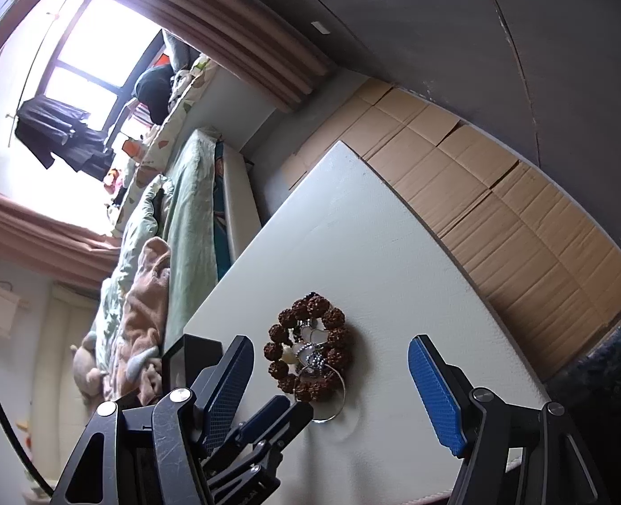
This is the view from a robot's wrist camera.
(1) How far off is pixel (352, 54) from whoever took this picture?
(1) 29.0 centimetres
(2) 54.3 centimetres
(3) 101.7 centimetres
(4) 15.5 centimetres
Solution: (3) 101.7 centimetres
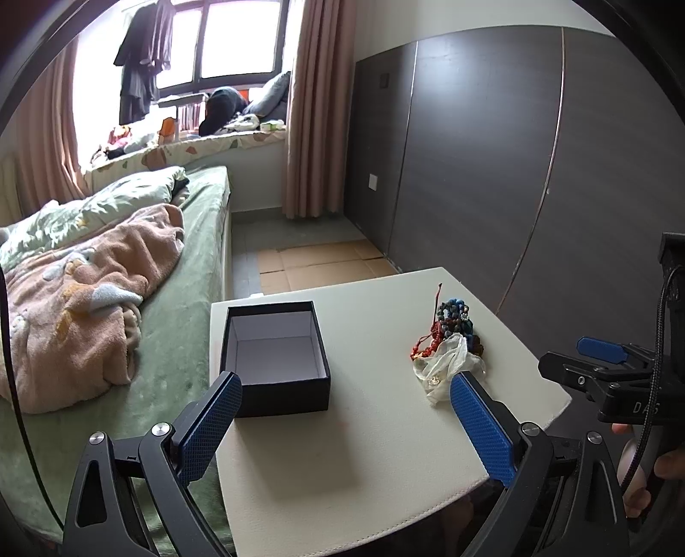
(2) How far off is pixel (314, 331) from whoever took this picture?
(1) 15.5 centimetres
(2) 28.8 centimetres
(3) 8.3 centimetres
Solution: (2) 28.8 centimetres
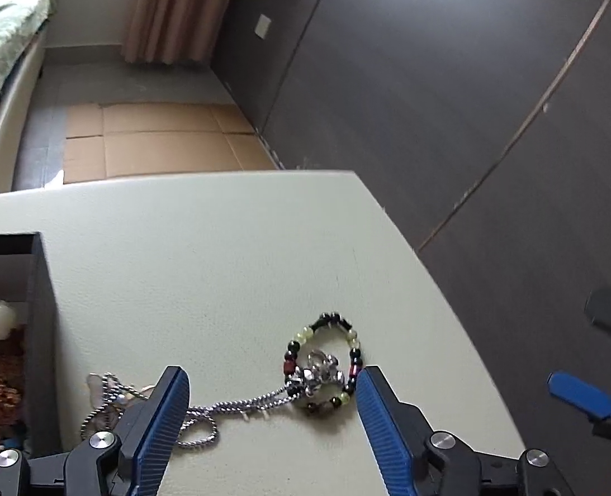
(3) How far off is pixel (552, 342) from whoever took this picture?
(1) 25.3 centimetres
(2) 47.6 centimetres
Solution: (2) 47.6 centimetres
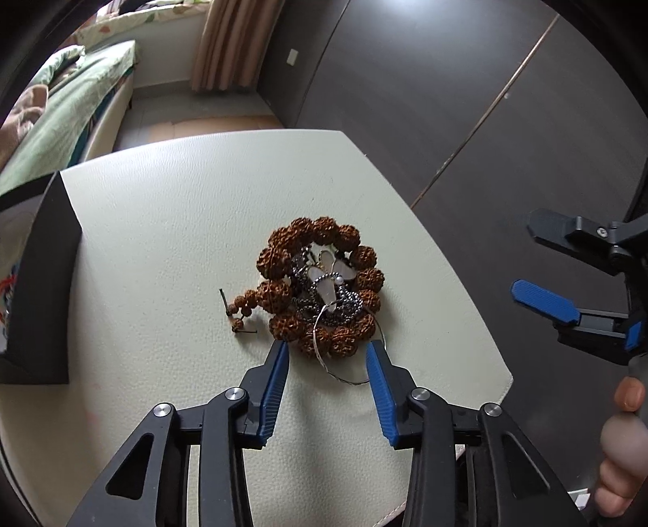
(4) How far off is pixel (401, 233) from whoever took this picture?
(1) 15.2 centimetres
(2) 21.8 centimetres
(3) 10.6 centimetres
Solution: (2) 21.8 centimetres
